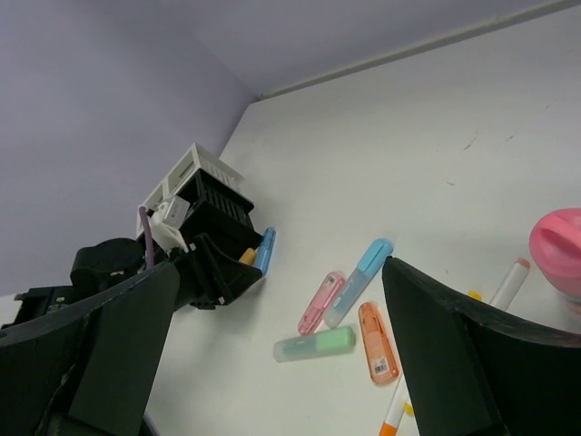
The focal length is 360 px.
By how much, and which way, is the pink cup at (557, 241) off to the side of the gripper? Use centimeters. right by 14.7 centimeters
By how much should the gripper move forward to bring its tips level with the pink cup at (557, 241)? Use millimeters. 31 millimeters
